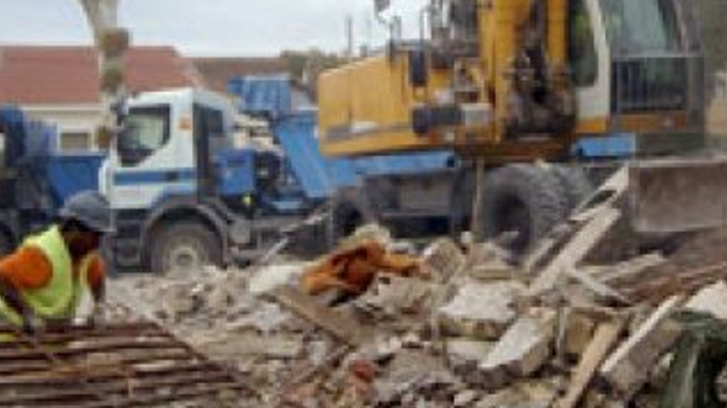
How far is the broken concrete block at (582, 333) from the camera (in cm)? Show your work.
Opposite edges: (576, 308), (576, 358)
Real size ~ 25.1 cm
Size in the image = 358 - 308 = 50 px
Focal length ~ 1530 px
Depth = focal length * real size / size in the image = 1530 * 25.1 / 50 = 768.1 cm
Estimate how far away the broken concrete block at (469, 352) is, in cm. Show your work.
Opposite edges: (445, 349), (488, 353)
Real size ~ 23.8 cm
Size in the image = sqrt((488 - 445)**2 + (353 - 349)**2) = 43 px
Depth = focal length * real size / size in the image = 1530 * 23.8 / 43 = 846.8 cm
